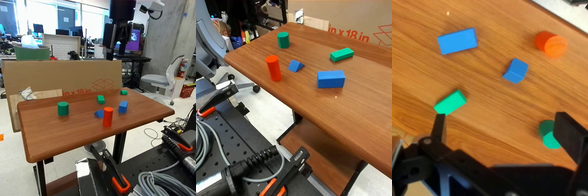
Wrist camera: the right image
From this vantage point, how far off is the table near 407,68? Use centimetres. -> I'd say 36.1 centimetres.
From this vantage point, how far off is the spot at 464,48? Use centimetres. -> I'd say 32.5 centimetres.
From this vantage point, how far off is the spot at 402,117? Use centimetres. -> I'd say 40.6 centimetres.
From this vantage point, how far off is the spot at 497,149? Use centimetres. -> I'd say 42.8 centimetres.
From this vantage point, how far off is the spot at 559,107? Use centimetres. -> I'd say 38.6 centimetres.
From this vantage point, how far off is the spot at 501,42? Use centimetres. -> I'd say 34.3 centimetres.
